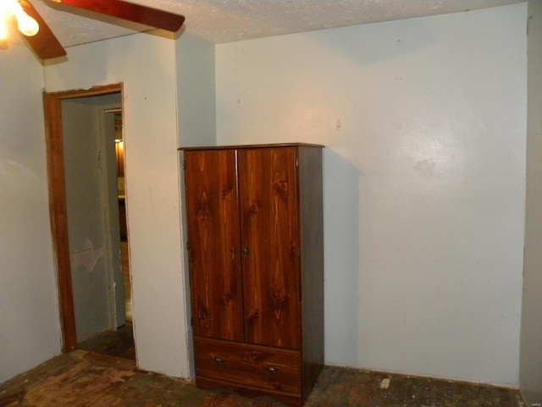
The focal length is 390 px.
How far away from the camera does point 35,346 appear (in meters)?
2.88

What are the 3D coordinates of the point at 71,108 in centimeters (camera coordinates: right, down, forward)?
(-159, -75, 313)

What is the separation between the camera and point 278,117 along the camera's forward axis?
8.98 feet

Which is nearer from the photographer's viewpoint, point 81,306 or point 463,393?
point 463,393

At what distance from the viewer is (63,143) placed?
3.08 meters

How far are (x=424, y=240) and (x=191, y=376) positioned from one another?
5.87 ft

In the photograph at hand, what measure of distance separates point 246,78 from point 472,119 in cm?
150

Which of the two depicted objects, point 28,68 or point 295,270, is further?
point 28,68

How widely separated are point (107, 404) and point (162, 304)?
2.17 feet

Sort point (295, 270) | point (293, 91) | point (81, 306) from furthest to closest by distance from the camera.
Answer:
point (81, 306), point (293, 91), point (295, 270)

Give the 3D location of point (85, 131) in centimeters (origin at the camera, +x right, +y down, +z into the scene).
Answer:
(-157, -61, 331)

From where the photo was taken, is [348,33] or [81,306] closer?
[348,33]

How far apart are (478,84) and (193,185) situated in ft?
5.93

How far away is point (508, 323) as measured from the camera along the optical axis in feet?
7.82

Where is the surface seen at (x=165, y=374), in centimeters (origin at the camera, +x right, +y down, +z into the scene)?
(-73, 118, 271)

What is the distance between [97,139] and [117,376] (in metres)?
1.96

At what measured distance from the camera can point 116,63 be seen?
104 inches

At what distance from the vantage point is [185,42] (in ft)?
8.41

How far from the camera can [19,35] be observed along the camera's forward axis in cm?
262

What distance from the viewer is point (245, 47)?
2.79m

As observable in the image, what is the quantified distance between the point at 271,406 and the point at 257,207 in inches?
47.1

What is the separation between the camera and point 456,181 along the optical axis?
7.88ft

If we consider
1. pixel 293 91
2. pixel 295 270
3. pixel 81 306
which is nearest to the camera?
pixel 295 270
